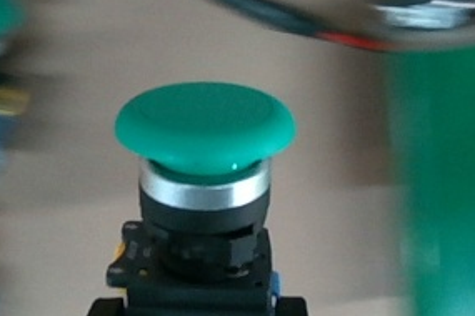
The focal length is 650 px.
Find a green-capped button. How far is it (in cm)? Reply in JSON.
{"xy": [195, 128], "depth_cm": 13.3}
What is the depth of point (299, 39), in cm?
27.1
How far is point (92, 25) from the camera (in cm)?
26.5
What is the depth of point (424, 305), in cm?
25.2
